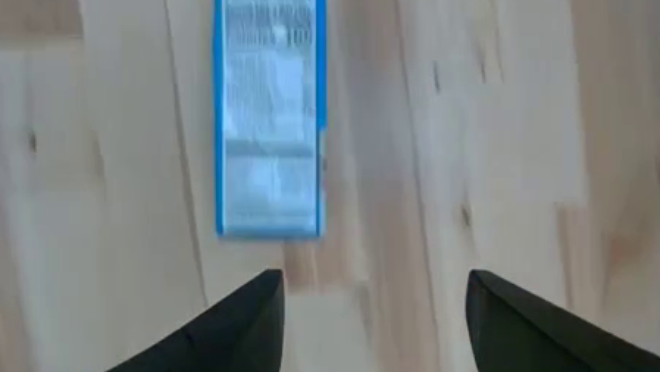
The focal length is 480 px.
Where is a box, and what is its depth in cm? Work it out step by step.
Pixel: (271, 108)
Edges: (215, 91), (325, 91)
Size in the image = 325 - 215 = 110 px
Physical size: about 4.4 cm
Depth = focal length * physical size / size in the image = 480 * 4.4 / 110 = 19.2 cm
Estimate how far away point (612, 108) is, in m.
0.272
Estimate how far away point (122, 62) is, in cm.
24.8
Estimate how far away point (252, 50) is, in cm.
18.7
